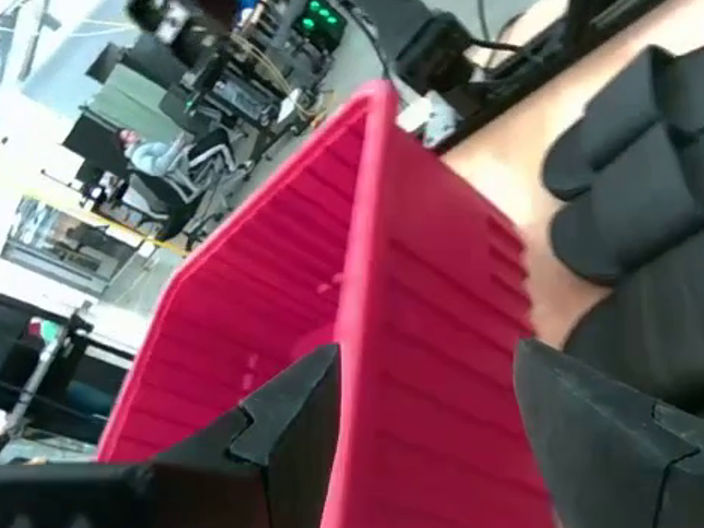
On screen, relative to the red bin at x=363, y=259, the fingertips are lower.
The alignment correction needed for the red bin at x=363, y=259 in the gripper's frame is 2 cm to the left and 4 cm down.
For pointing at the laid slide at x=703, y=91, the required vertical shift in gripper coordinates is up.
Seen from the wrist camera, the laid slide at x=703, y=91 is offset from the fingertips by 23 cm to the right.
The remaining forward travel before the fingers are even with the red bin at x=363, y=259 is 18 cm.
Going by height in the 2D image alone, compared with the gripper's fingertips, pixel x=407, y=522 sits lower.
